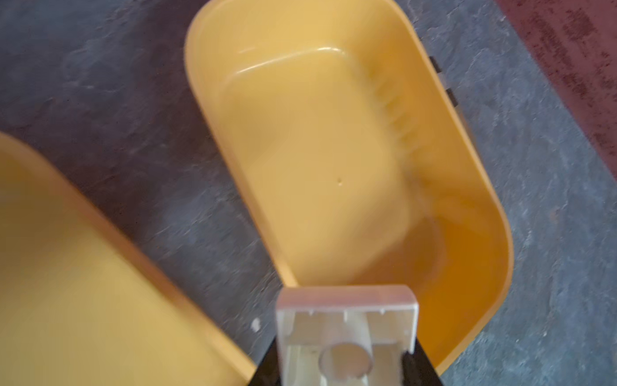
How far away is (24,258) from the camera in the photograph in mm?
182

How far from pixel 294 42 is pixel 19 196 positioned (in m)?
0.193

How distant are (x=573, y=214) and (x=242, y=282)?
1.276ft

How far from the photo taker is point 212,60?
19.5 cm

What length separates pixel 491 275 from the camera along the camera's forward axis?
210 millimetres

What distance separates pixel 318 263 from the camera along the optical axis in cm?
22.6

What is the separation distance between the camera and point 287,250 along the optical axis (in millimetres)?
220

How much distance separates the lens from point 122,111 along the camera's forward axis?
0.210m

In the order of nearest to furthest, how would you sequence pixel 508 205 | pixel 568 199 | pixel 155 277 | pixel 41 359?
pixel 155 277, pixel 41 359, pixel 508 205, pixel 568 199

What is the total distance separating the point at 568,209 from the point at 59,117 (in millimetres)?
492

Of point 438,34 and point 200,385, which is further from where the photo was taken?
point 438,34

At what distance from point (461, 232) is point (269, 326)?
6.60 inches

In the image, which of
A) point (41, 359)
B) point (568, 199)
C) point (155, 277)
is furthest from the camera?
point (568, 199)

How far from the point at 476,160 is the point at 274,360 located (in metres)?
0.196

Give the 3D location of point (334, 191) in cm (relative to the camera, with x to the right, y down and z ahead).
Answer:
(2.2, -0.2, 24.0)

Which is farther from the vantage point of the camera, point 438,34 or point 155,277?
point 438,34

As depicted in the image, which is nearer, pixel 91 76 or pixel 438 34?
pixel 91 76

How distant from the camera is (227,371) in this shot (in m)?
0.198

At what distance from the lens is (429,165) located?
24.9 cm

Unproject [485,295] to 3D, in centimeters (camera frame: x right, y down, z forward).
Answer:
(12.6, 6.8, 20.1)

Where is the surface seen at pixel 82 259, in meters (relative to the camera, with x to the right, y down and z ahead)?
(-0.126, 0.035, 0.189)

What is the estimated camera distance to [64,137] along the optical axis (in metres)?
0.200

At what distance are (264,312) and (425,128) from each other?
0.179 metres
